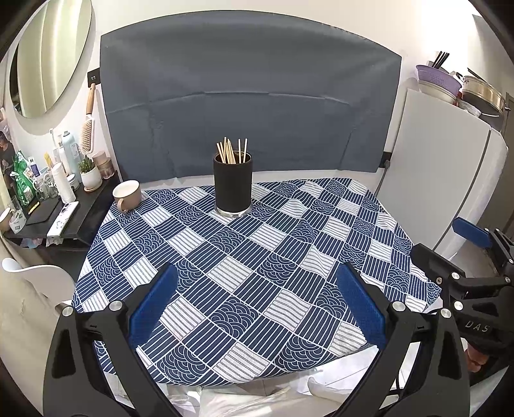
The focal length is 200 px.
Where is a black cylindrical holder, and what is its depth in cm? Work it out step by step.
Pixel: (233, 178)
Edges: (214, 185), (251, 185)
Apparent span = 251 − 214 = 37 px
Actual span ≈ 10.0 cm
Distance = focal length × actual span ÷ apparent span = 200 × 10.0 ÷ 37 = 54.1 cm
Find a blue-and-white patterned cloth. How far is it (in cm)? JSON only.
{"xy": [257, 306], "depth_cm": 35.8}
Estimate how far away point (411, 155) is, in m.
0.671
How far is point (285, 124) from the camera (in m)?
0.655
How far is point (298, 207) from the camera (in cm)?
61.1
